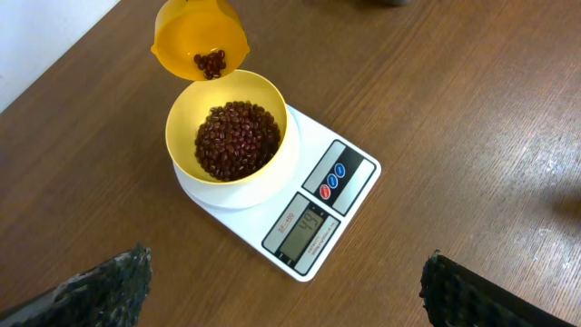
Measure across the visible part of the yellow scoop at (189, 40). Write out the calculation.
Actual size ≈ 6.2 cm
Edge pixels: (153, 40), (247, 40)
Apparent size = 247 - 153 = 94 px
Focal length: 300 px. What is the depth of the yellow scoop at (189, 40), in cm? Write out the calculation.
Depth = focal length · actual size / apparent size = 300 · 6.2 / 94 = 19.8 cm
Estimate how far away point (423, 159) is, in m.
0.337
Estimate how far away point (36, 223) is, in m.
0.358
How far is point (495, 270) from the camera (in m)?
0.294
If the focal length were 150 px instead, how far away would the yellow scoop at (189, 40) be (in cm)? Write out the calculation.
Depth = focal length · actual size / apparent size = 150 · 6.2 / 94 = 9.9 cm
